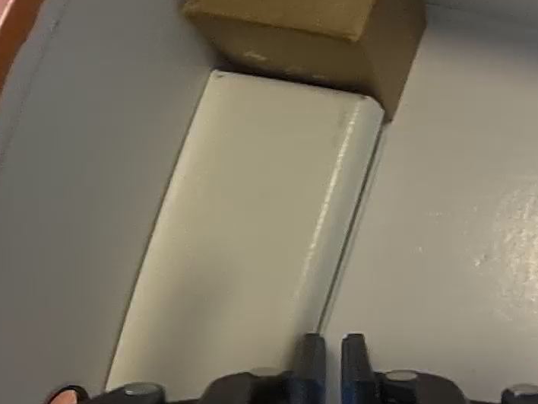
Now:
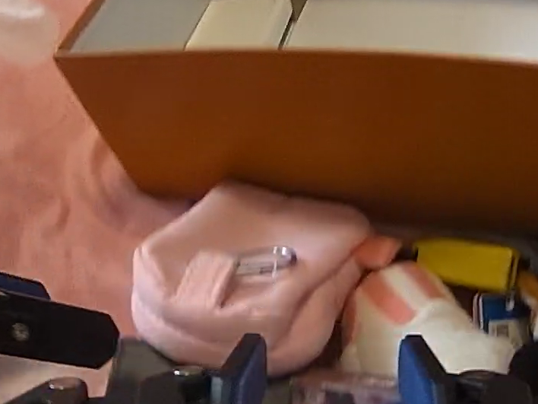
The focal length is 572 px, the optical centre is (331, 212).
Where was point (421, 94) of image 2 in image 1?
out of view
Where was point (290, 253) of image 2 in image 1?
out of view
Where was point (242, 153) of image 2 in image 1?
out of view
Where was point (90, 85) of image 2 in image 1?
out of view
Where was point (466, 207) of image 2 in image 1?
out of view
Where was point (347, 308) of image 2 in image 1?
out of view
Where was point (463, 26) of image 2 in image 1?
out of view
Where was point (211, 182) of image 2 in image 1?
out of view
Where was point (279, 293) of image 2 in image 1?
out of view
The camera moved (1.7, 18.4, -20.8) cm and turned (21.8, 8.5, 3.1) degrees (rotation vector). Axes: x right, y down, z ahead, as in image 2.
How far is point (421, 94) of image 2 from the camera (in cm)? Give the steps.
Match in image 1: out of view, so can't triangulate
Estimated depth ≈ 21.6 cm
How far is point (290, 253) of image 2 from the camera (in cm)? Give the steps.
Match in image 1: out of view, so can't triangulate
Estimated depth ≈ 23.0 cm
